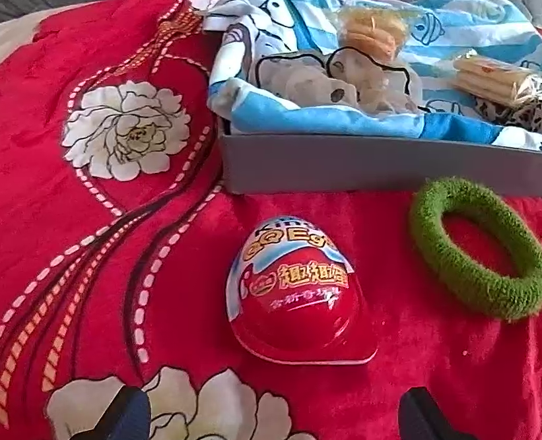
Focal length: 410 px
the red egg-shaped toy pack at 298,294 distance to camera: 140 mm
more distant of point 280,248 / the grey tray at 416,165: the grey tray at 416,165
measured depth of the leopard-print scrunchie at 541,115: 229 mm
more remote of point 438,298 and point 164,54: point 164,54
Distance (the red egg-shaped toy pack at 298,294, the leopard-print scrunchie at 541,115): 220 mm
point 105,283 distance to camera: 169 mm
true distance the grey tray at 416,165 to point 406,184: 14 mm
